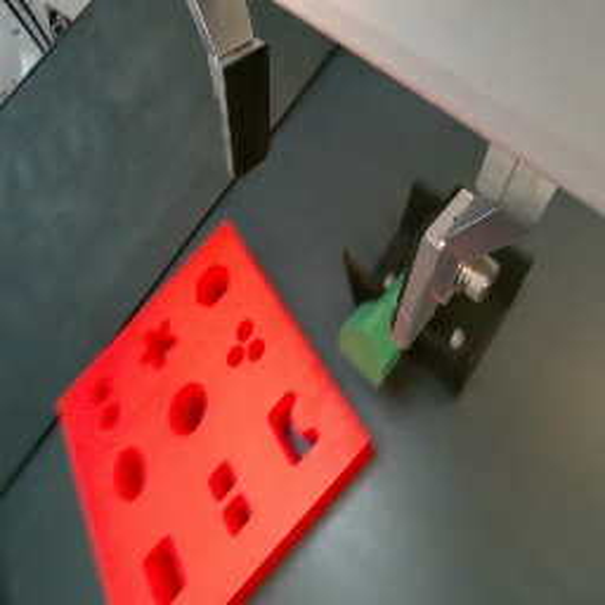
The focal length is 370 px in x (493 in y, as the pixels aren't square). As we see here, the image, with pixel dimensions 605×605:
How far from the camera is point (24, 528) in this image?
15.97 inches

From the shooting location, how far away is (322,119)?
0.477 m

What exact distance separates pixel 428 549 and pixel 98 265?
410 mm

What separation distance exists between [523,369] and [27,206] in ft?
1.693

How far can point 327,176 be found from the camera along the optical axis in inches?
17.52

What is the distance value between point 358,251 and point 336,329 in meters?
0.070

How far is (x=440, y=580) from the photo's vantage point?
28.7 cm

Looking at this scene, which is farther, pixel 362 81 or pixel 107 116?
pixel 362 81

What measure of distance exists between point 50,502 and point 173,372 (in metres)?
0.199

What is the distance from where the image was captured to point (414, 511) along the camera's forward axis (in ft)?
1.009

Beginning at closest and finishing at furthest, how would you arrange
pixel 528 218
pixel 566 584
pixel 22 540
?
pixel 528 218 → pixel 566 584 → pixel 22 540

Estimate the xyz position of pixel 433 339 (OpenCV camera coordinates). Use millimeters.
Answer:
(108, 20, 288)

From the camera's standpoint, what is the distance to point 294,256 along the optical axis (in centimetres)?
42.2

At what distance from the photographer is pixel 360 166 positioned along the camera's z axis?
0.436 m

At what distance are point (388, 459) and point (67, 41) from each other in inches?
18.31

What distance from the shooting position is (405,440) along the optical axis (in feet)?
1.073

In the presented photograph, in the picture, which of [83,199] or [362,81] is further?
[362,81]

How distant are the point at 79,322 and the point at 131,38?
25.3cm

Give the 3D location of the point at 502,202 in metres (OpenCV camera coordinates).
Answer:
(0.050, -0.019, 0.089)

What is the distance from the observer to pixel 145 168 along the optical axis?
17.29 inches

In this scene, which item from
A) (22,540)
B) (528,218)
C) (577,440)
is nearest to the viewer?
(528,218)

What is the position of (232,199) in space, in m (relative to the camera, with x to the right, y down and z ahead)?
(-0.080, -0.101, 0.475)

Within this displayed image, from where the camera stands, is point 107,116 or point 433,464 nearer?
point 433,464
